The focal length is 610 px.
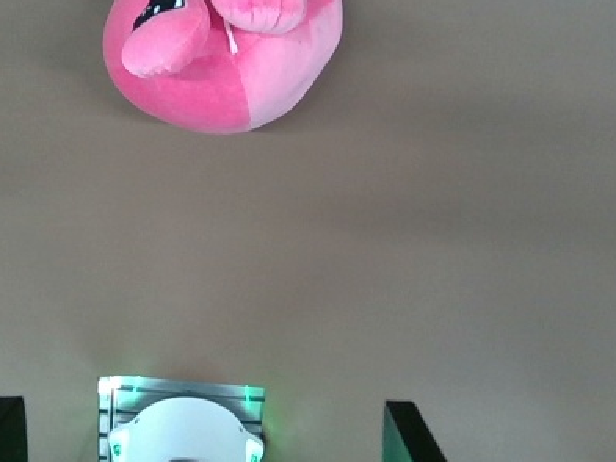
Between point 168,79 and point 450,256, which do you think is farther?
point 450,256

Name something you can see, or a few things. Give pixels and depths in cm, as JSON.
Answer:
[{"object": "toy", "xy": [224, 35], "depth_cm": 37.1}]

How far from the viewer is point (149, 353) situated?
0.681m

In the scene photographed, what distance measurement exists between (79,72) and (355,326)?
1.294 feet

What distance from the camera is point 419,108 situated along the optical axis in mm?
575

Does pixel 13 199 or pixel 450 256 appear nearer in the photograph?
pixel 13 199

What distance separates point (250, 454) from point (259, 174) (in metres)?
0.361

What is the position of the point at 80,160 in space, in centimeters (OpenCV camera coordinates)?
(-21.9, -6.8, 56.4)

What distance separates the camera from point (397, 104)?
1.871 feet

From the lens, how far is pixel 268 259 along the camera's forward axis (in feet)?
2.090

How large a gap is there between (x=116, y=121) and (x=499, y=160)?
14.61 inches

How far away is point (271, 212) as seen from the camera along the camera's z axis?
61.2 cm

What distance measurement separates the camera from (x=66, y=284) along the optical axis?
2.060 feet

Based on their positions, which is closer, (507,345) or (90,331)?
(90,331)

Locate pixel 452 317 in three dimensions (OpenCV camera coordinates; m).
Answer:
(0.158, 0.095, 0.696)

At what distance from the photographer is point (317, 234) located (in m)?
0.629

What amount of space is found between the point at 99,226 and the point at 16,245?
3.57 inches

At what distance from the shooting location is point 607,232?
0.662 m
